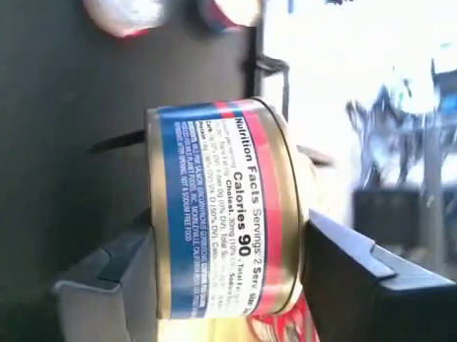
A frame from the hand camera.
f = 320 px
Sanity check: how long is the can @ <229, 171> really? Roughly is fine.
Maybe 7 cm.
